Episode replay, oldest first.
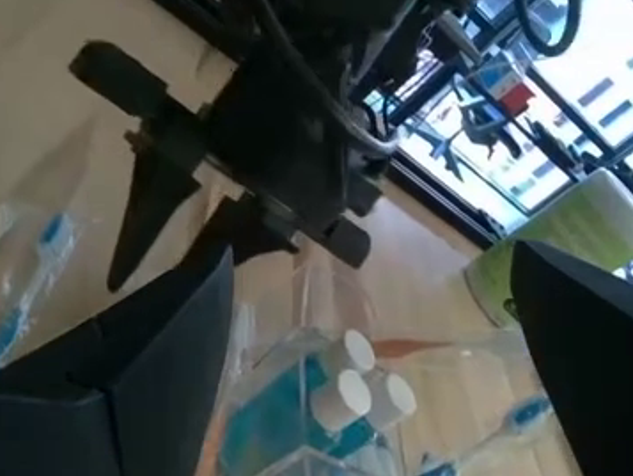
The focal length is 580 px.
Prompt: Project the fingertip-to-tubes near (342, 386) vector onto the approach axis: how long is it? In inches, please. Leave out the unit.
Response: 4.6

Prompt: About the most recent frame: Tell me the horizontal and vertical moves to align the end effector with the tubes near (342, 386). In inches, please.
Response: left 0.2, down 5.3

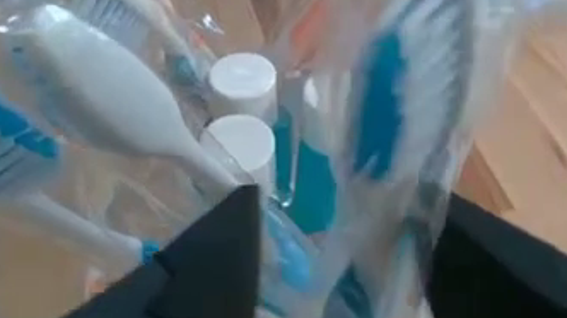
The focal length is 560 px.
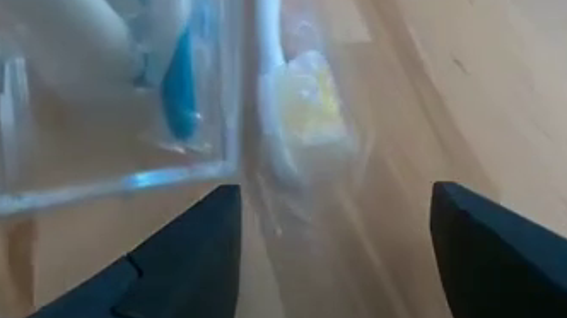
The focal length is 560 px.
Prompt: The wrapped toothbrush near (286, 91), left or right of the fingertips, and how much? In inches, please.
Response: left 0.5

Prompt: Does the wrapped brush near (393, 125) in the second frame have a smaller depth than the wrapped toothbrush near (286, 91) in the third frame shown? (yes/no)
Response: Yes.

